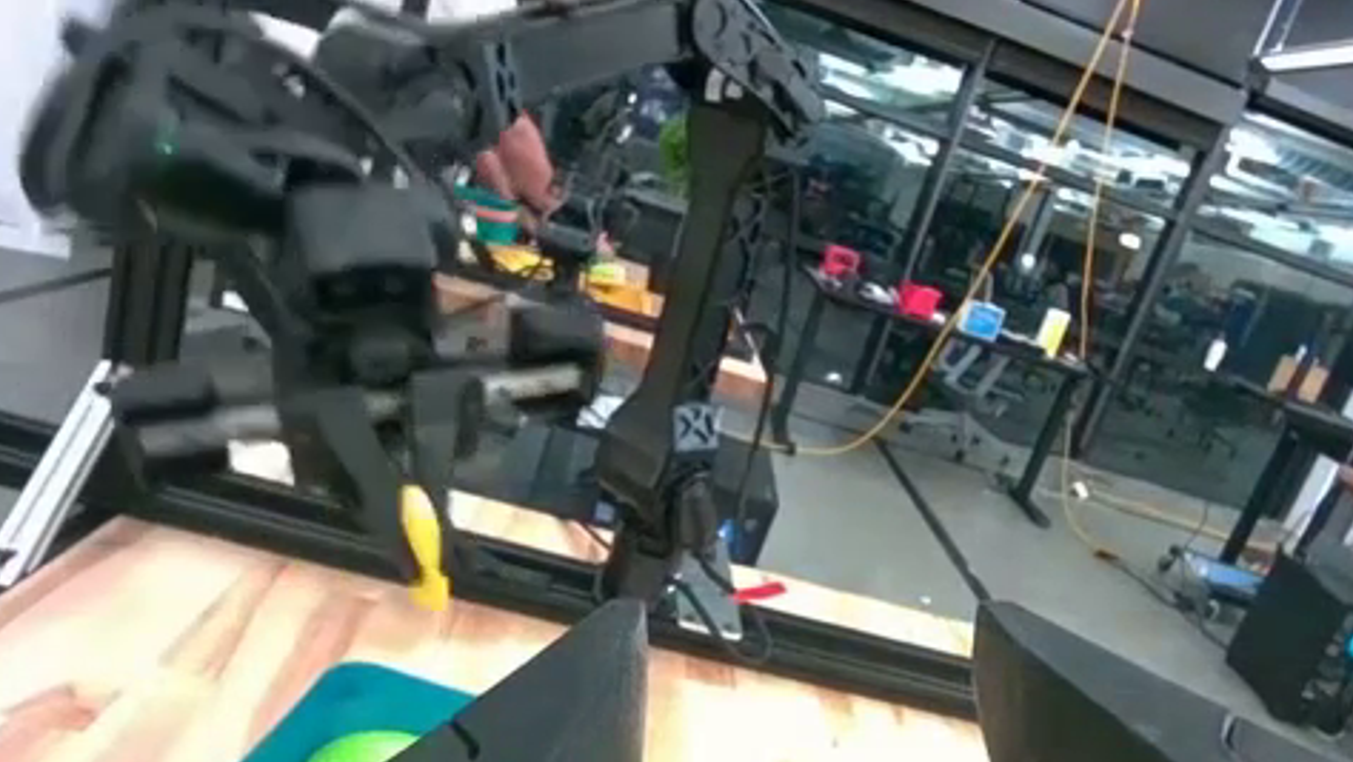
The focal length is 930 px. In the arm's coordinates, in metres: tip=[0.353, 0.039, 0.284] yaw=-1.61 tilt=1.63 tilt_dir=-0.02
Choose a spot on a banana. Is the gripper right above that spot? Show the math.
Banana: at (423, 529)
Going straight down, the gripper lands: below the image
Offset right in the image ≈ -0.103 m
Offset up in the image ≈ 0.224 m
Image right, in the arm's axes = (cos(yaw), sin(yaw)) = (cos(-1.61), sin(-1.61)) = (-0.039, -0.999)
Image up, in the arm's axes = (-sin(yaw), cos(yaw)) = (0.999, -0.039)
Move = offset right × image right + offset up × image up = -0.103 × (-0.039, -0.999) + 0.224 × (0.999, -0.039) = (0.228, 0.094) m
New position = tip + move = (0.353, 0.039) + (0.228, 0.094) = (0.581, 0.133) m
Length of the move = √(0.228² + 0.094²) = 0.247 m
Lined up (within 0.02 m)? 0.247 ≥ 0.02, so no
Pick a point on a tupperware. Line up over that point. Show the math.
Tupperware: at (309, 749)
Going straight down, the gripper lands: below the image
Offset right in the image ≈ -0.144 m
Offset up in the image ≈ 0.274 m
Image right, in the arm's axes = (cos(yaw), sin(yaw)) = (cos(-1.61), sin(-1.61)) = (-0.039, -0.999)
Image up, in the arm's axes = (-sin(yaw), cos(yaw)) = (0.999, -0.039)
Move = offset right × image right + offset up × image up = -0.144 × (-0.039, -0.999) + 0.274 × (0.999, -0.039) = (0.279, 0.133) m
New position = tip + move = (0.353, 0.039) + (0.279, 0.133) = (0.632, 0.172) m
Length of the move = √(0.279² + 0.133²) = 0.309 m
Lined up before moving (within 0.02 m)? 0.309 ≥ 0.02, so no
